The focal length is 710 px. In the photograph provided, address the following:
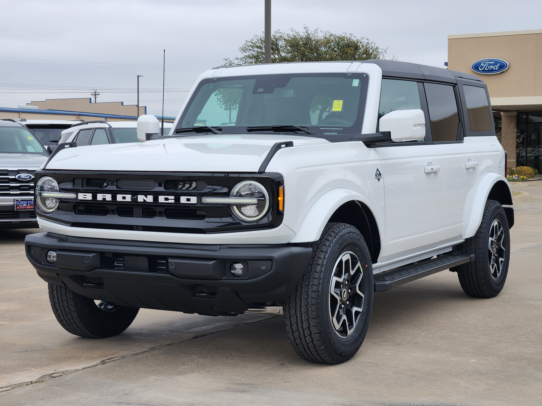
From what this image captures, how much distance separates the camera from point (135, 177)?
4.27 meters

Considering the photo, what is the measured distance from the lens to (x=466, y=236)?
6.41 meters

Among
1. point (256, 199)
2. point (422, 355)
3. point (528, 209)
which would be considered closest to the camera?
point (256, 199)

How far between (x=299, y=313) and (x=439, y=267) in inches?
78.1

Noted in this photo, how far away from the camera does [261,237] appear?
4.04 meters

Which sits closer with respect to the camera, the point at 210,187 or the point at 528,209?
the point at 210,187

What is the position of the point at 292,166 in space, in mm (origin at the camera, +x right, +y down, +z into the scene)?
(125, -211, 4145)

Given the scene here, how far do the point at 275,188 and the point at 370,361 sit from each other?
4.82 ft

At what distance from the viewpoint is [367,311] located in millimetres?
4809

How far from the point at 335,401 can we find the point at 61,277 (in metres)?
1.91

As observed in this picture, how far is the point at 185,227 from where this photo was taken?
4.11m

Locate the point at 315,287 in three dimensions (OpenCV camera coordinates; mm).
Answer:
(263, 502, 4242)

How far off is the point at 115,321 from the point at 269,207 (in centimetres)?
202

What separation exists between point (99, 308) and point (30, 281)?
2.67m

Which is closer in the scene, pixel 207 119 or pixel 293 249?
pixel 293 249

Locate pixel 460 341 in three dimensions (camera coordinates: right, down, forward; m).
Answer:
(1.38, 1.01, 5.20)

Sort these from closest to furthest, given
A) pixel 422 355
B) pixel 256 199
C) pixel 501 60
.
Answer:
1. pixel 256 199
2. pixel 422 355
3. pixel 501 60

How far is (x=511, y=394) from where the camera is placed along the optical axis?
4.00 metres

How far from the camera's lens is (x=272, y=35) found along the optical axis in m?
35.7

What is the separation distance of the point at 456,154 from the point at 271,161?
107 inches

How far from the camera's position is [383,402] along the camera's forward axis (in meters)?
3.84

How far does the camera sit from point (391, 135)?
497 centimetres

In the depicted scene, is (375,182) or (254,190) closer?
(254,190)
